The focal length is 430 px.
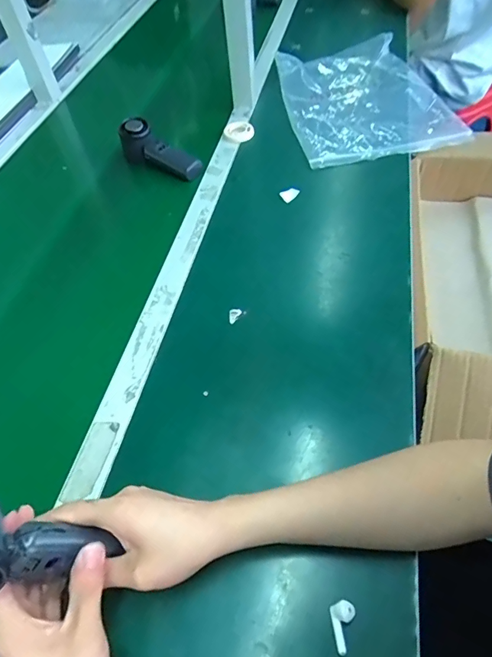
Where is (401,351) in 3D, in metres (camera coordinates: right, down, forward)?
(0.185, 0.027, 0.515)

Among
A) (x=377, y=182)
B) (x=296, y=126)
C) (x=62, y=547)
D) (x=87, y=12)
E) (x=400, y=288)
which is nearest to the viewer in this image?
(x=62, y=547)

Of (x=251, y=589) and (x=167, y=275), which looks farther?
(x=167, y=275)

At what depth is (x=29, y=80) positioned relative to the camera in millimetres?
900

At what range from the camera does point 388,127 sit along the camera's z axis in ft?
2.51

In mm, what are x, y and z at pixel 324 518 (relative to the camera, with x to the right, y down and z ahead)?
(64, 156, 357)

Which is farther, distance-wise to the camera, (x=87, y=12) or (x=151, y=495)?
(x=87, y=12)

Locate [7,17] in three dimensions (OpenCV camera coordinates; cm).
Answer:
(-44.2, -57.7, 80.6)

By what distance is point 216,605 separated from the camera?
0.37 metres

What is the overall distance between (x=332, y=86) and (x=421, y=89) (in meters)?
0.17

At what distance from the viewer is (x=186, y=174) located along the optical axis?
72.8 cm

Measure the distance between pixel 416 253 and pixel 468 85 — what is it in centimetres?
101.2

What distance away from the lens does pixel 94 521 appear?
0.34 metres

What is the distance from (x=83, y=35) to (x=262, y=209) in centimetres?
82.7

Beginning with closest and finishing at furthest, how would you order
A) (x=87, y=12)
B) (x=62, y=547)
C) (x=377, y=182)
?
(x=62, y=547) < (x=377, y=182) < (x=87, y=12)

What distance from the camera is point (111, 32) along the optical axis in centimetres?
111.8

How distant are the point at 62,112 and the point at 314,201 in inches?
25.78

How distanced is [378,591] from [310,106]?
0.77 m

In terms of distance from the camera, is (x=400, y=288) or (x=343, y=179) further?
(x=343, y=179)

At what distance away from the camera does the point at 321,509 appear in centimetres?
35.9

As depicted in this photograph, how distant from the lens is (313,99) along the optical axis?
2.722 feet

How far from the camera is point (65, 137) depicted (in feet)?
3.19

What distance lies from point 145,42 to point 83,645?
182.5 cm
